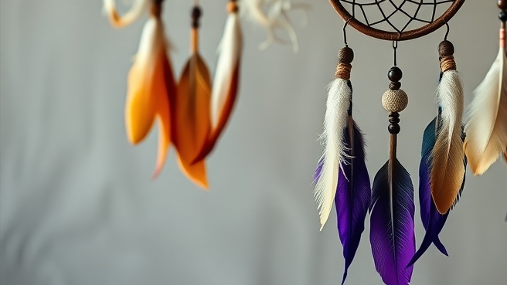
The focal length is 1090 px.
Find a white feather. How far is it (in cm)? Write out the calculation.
Position in the image: (332, 146)
Edges: (320, 229), (340, 79)
Size in the image = sqrt((340 - 320)^2 + (229 - 79)^2) = 151 px
Actual size ≈ 15.1 cm
Distance = focal length * actual size / size in the image = 1090 * 15.1 / 151 = 109.0 cm
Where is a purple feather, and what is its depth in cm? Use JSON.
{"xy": [352, 195], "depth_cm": 109.7}
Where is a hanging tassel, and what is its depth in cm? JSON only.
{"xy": [394, 206], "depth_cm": 109.8}
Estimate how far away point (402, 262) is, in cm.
108.6
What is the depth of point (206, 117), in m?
1.18
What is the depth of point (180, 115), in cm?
117.1
